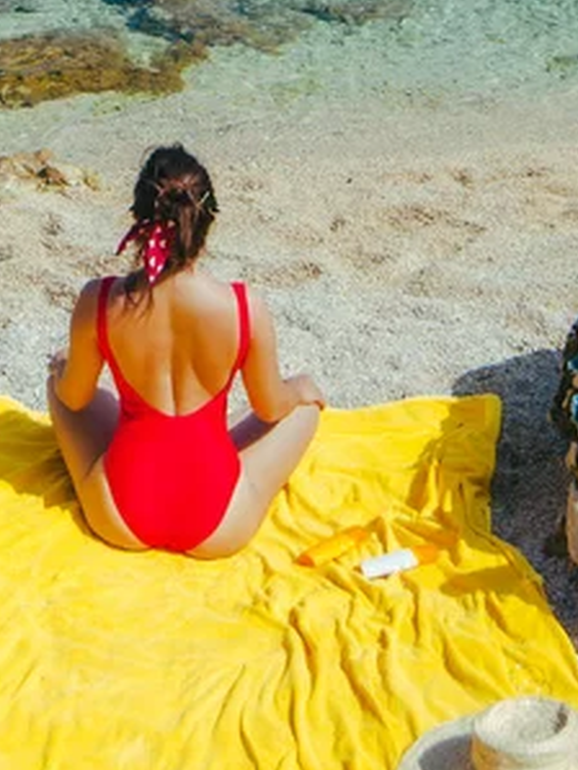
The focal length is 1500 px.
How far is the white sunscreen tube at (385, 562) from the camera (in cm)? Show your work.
Endpoints: (360, 573), (417, 557)
True span ≈ 22.5 cm
Span in pixels = √((417 − 360)² + (573 − 557)²) = 59 px
Distance = focal length × true span ÷ span in pixels = 1500 × 22.5 ÷ 59 = 572.0 cm
